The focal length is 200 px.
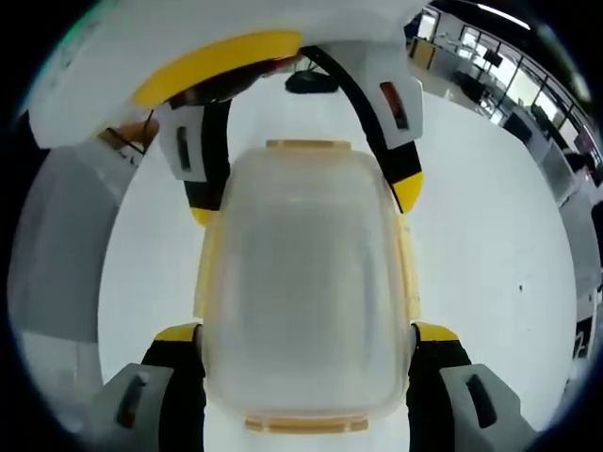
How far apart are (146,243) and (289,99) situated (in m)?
0.31

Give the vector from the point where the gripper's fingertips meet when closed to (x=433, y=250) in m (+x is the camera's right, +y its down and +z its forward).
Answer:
(0.127, -0.037, 0.053)

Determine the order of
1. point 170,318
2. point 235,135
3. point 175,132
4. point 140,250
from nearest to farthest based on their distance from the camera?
1. point 175,132
2. point 170,318
3. point 140,250
4. point 235,135

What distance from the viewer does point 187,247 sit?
17.9 cm

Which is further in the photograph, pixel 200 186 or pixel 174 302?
pixel 174 302

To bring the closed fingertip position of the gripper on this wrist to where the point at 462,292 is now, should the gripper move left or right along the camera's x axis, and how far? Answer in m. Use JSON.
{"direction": "right", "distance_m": 0.160}

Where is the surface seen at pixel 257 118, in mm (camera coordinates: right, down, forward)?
(-71, -176, 265)

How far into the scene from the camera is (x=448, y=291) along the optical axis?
0.16 m

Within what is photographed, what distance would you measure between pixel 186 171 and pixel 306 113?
0.811 ft

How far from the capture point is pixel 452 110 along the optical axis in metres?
0.33

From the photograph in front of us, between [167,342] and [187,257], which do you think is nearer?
[167,342]

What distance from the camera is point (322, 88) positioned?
0.29 meters

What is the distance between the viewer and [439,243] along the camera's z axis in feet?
0.60

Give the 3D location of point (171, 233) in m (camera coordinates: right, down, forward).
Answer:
(-0.145, 0.000, 0.185)

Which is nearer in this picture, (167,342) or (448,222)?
(167,342)

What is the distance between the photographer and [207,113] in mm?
63

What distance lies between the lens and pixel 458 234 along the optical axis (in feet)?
0.62

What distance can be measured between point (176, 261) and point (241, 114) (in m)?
0.24

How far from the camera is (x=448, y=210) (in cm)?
20.1

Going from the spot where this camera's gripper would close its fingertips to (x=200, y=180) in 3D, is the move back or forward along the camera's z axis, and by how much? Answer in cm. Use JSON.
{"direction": "back", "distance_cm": 3.8}

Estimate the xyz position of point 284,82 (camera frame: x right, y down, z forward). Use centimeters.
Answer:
(-4.2, -31.1, 32.6)

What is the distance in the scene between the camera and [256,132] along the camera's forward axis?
24.9cm

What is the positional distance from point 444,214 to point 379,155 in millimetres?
174

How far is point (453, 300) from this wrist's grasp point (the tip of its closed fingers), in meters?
0.15

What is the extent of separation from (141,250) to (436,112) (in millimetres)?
578

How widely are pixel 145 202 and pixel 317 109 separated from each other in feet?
0.95

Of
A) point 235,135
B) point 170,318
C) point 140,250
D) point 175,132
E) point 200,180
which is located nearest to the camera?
point 175,132
